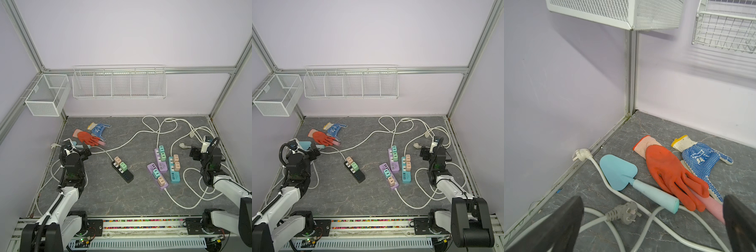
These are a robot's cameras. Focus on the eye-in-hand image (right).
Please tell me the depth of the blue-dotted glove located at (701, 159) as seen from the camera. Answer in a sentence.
I'd estimate 365 millimeters.

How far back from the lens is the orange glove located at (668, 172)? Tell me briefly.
Approximately 309 millimeters.

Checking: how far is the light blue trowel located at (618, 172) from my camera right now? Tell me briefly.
Depth: 338 millimeters.

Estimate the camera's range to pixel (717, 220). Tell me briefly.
263 millimeters from the camera.

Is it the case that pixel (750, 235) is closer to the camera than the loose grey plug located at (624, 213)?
yes

